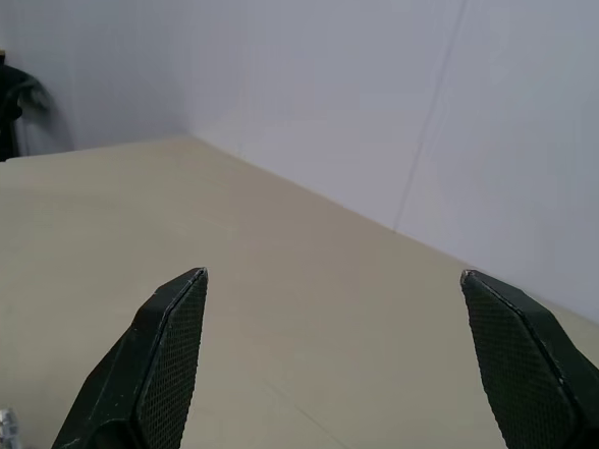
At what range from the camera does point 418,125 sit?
1.959 ft

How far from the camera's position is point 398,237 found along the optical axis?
0.65 meters

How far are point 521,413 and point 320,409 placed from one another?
0.25 meters

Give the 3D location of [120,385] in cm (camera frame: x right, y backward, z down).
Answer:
(-2.9, -6.5, 2.6)

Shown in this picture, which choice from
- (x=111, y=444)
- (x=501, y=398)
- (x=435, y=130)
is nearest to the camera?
(x=111, y=444)

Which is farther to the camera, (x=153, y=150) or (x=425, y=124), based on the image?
(x=153, y=150)

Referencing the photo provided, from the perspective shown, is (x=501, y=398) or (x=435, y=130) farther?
(x=435, y=130)

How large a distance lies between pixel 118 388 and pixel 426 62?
0.60 metres

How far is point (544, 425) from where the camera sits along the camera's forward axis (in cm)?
7.1

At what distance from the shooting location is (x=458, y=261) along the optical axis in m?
0.61

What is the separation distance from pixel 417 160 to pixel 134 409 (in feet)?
1.97

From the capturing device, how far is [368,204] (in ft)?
2.23

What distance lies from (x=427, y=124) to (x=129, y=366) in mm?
588

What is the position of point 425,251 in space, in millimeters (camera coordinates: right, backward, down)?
(191, -620, 41)

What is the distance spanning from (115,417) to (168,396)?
1.4 centimetres

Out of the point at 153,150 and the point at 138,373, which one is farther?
the point at 153,150

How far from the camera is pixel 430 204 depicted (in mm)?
618

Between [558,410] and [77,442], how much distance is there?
75 millimetres

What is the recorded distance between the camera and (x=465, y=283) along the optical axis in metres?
0.10

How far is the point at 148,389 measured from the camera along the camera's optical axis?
65 millimetres

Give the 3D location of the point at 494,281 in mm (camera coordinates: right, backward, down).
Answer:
(46, -95, 13)

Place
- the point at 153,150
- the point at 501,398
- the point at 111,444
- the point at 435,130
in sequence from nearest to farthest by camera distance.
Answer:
the point at 111,444 < the point at 501,398 < the point at 435,130 < the point at 153,150

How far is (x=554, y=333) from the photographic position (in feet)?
0.25
